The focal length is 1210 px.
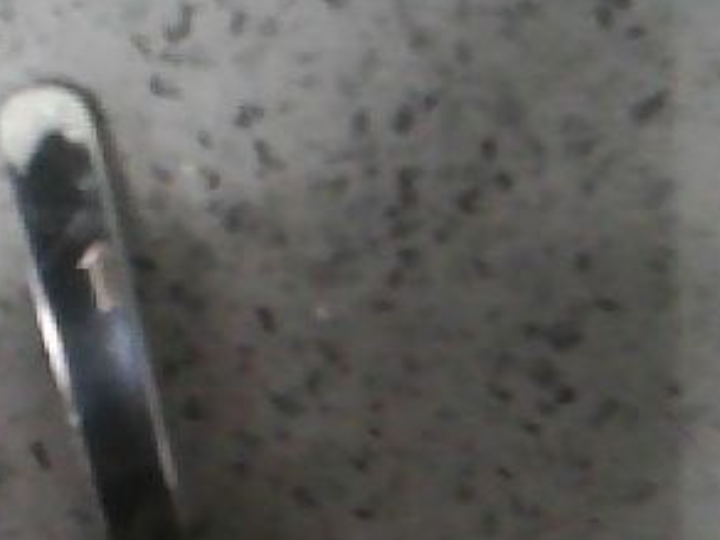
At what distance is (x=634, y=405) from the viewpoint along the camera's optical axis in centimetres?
12.9

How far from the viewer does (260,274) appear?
11.9cm

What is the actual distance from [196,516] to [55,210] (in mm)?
35

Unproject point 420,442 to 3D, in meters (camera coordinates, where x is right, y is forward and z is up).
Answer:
(0.006, 0.125, -0.018)

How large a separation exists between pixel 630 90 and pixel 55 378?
0.203ft

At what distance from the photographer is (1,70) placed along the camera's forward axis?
0.360 ft

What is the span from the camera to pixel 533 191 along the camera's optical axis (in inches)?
4.84

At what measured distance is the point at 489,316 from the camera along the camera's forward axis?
0.12m

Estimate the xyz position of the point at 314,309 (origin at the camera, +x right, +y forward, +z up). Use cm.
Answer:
(-0.4, 12.0, -0.4)

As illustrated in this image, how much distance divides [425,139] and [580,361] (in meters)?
0.03

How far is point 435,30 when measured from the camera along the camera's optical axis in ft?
0.39

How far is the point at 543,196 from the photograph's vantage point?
0.12m

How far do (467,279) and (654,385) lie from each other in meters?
0.02

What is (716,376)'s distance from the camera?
0.429 ft

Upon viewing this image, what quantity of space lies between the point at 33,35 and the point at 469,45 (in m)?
0.04

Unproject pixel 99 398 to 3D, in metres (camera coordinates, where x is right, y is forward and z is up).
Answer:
(-0.025, 0.116, -0.012)

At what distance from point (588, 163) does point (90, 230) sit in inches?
1.92

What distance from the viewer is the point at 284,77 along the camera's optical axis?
11.6cm
